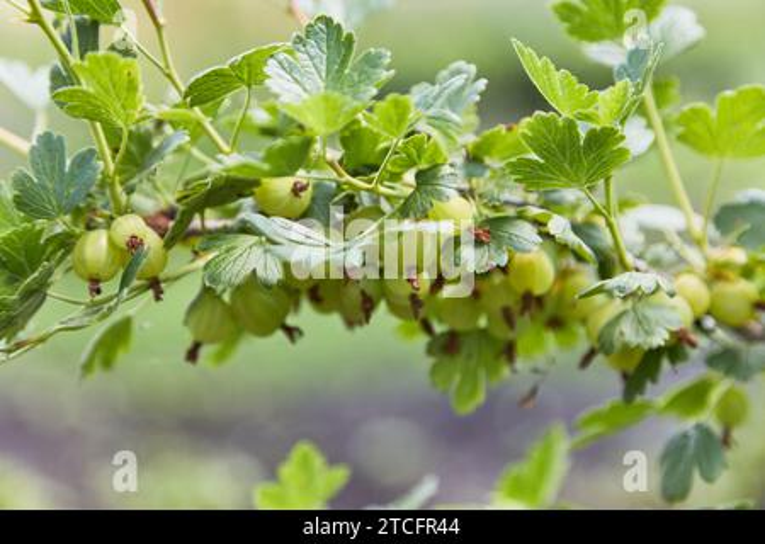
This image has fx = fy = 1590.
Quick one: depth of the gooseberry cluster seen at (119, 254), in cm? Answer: roughly 47.5 cm
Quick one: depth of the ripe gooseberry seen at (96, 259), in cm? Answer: roughly 46.9 cm
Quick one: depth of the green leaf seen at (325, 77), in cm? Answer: roughly 45.3 cm
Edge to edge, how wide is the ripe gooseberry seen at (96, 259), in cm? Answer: roughly 1.5 cm
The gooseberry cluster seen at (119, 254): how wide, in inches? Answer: roughly 1.1 in
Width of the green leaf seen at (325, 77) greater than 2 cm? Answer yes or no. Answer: yes
